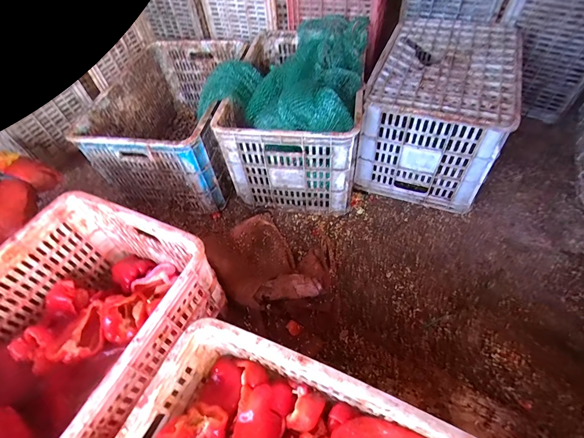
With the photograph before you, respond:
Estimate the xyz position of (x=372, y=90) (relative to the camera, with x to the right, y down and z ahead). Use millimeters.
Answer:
(202, -323, 795)

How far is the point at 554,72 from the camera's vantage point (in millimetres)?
986

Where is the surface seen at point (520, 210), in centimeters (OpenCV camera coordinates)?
(64.4, -2.4, 89.0)

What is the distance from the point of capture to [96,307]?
64.8 centimetres

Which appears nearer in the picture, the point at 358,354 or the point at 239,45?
the point at 358,354

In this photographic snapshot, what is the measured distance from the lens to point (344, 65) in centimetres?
82.4

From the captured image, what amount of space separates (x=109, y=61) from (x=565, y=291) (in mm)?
1607

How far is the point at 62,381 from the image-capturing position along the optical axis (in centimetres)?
54.6

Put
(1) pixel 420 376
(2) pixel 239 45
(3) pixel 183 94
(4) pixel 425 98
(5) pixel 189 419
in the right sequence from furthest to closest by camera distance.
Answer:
(3) pixel 183 94 > (2) pixel 239 45 > (4) pixel 425 98 > (1) pixel 420 376 > (5) pixel 189 419

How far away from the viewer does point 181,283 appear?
499mm

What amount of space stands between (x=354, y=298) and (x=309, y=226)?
240mm

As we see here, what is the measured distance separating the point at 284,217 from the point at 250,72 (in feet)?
1.367

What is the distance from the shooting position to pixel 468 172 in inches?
30.86

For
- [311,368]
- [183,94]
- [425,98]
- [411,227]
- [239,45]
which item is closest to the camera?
[311,368]

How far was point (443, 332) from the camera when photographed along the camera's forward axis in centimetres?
69.9

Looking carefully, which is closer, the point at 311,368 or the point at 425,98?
the point at 311,368

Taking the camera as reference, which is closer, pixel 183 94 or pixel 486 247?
pixel 486 247

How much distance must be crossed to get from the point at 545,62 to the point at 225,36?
1084 mm

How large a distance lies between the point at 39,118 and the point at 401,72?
1168 millimetres

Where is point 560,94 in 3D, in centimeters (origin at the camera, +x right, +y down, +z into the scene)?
(85.6, -39.8, 100.6)

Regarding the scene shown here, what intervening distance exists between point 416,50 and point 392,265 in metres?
0.649

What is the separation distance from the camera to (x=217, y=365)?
1.741 ft

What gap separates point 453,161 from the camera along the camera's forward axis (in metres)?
0.780
